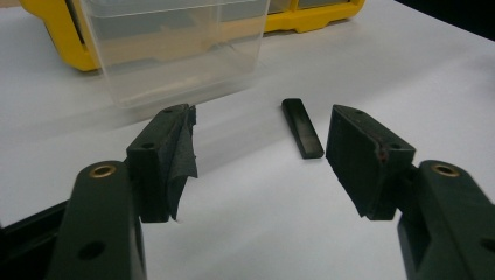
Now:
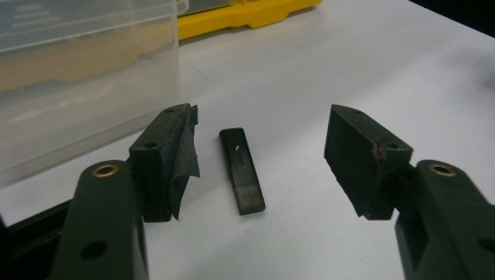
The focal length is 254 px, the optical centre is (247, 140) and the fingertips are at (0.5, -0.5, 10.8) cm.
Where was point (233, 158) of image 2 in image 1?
[296, 118]
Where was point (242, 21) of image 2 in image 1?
[291, 25]
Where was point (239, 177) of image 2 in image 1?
[302, 131]
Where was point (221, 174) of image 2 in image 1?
[284, 131]
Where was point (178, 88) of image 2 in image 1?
[254, 68]
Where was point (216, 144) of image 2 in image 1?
[279, 110]
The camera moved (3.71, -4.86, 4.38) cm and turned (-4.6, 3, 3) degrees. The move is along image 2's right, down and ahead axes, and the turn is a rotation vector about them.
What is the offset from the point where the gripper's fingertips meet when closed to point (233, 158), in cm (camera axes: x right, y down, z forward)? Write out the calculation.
Same point in image 1: (296, 118)
Lens distortion: small
Corrected for the turn = (296, 118) rotated by (4.6, -3, -3) degrees = (281, 95)
Parallax in y = 95 - 158 = -63 px
Pixels from centre = 95 - 140 = -45 px
Depth = (focal length * move down - pixels from centre * move ahead) / parallax = (254 * (-4.86) - (-45) * 4.38) / (-63) = (-1234.44 - (-197.1)) / (-63) = -1037.34 / (-63) = 16.5 cm
Right of the camera = (x - centre x) * depth / focal length = (233 - 247) * 16.5 / 254 = -0.9 cm
Down from the camera = (y - centre y) * depth / focal length = (158 - 140) * 16.5 / 254 = 1.2 cm
From the fingertips = (right, down, depth) - fingertips = (-0.9, 1.2, 16.5) - (0.5, -0.5, 10.8) = (-1.4, 1.7, 5.7) cm
Would closing now pinch that exact spot? no
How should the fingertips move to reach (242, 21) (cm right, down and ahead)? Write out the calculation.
Same point in image 1: (291, 25)
Lens distortion: small
Corrected for the turn = (291, 25) rotated by (4.6, -3, -3) degrees = (272, -2)
Parallax in x = 272 - 242 = 30 px
Pixels from centre = 272 - 247 = 25 px
Depth = (focal length * move right - pixels from centre * move ahead) / parallax = (254 * 3.71 - 25 * 4.38) / 30 = (942.34 - 109.5) / 30 = 832.84 / 30 = 27.8 cm
Right of the camera = (x - centre x) * depth / focal length = (242 - 247) * 27.8 / 254 = -0.5 cm
Down from the camera = (y - centre y) * depth / focal length = (21 - 140) * 27.8 / 254 = -13.0 cm
From the fingertips = (right, down, depth) - fingertips = (-0.5, -13.0, 27.8) - (0.5, -0.5, 10.8) = (-1.0, -12.5, 17.0) cm
Would closing now pinch that exact spot? no
